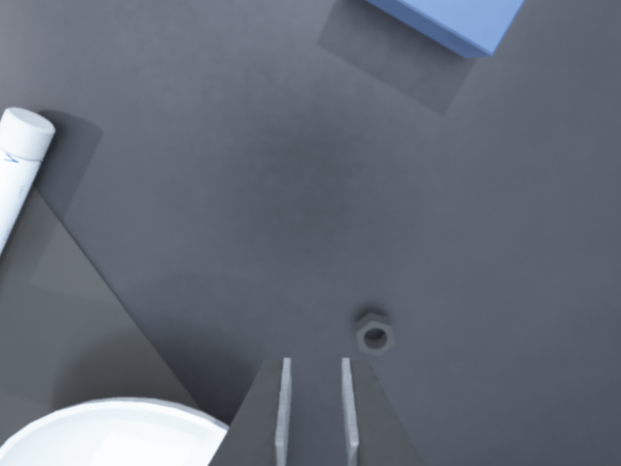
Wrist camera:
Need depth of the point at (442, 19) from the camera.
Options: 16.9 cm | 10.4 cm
16.9 cm
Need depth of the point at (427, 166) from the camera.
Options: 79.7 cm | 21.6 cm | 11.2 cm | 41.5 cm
21.6 cm
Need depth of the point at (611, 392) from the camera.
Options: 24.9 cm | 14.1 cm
24.9 cm
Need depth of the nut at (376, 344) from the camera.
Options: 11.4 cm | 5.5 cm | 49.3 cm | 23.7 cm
23.7 cm
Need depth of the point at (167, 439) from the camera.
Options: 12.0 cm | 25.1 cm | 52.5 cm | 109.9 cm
25.1 cm
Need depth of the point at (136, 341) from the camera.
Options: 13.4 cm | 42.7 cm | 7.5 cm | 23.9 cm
23.9 cm
